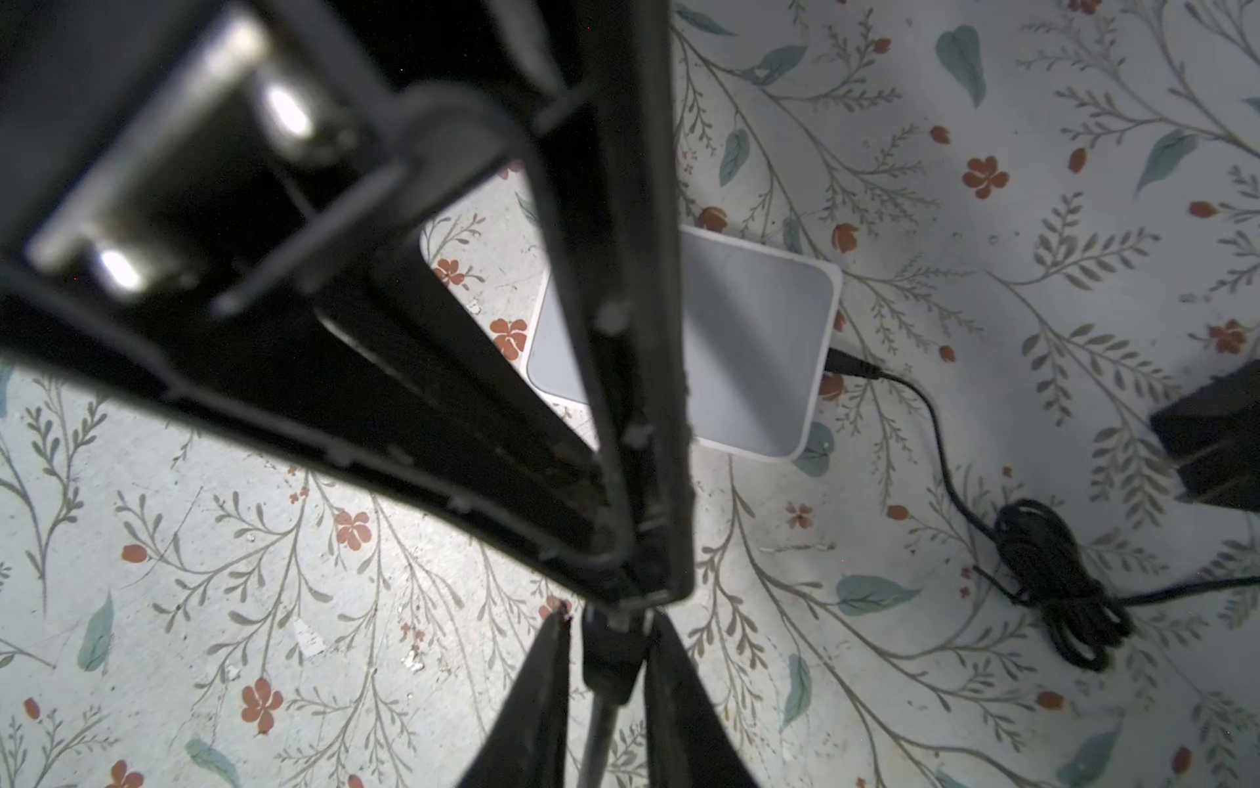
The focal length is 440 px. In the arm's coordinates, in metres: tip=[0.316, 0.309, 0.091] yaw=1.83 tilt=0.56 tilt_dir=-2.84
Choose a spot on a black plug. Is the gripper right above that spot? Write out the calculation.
Black plug: pixel (614, 655)
Where the gripper would land: (602, 636)
Offset right in the image ~ 0.002 m
Offset up in the image ~ 0.005 m (measured in the arm's xy plane; from this camera angle, the point appears below the landing spot)
Image right, in the arm's axes = (cos(yaw), sin(yaw)) = (cos(1.83), sin(1.83)) = (-0.256, 0.967)
Image up, in the arm's axes = (-sin(yaw), cos(yaw)) = (-0.967, -0.256)
Move = offset right * image right + offset up * image up = 0.002 * (-0.256, 0.967) + 0.005 * (-0.967, -0.256) = (-0.005, 0.001) m
New position = tip + move = (0.316, 0.309) + (-0.005, 0.001) = (0.311, 0.310) m
Distance to move = sqrt((-0.005)**2 + 0.001**2) = 0.005 m
Lined up (within 0.02 m)? 0.005 < 0.02, so yes
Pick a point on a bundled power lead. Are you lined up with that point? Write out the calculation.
Bundled power lead: pixel (1057, 580)
Where the gripper would land: (602, 636)
Offset right in the image ~ 0.158 m
Offset up in the image ~ -0.008 m (measured in the arm's xy plane; from this camera angle, the point appears above the landing spot)
Image right, in the arm's axes = (cos(yaw), sin(yaw)) = (cos(1.83), sin(1.83)) = (-0.256, 0.967)
Image up, in the arm's axes = (-sin(yaw), cos(yaw)) = (-0.967, -0.256)
Move = offset right * image right + offset up * image up = 0.158 * (-0.256, 0.967) + (-0.008) * (-0.967, -0.256) = (-0.033, 0.155) m
New position = tip + move = (0.316, 0.309) + (-0.033, 0.155) = (0.283, 0.464) m
Distance to move = sqrt((-0.033)**2 + 0.155**2) = 0.158 m
Lined up (within 0.02 m)? 0.158 >= 0.02, so no
